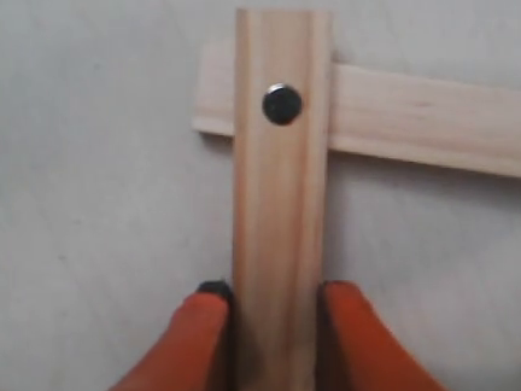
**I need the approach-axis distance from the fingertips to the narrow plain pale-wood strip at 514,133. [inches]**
0.5 in.

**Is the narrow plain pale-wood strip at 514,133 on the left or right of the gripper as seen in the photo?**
Right for the narrow plain pale-wood strip at 514,133.

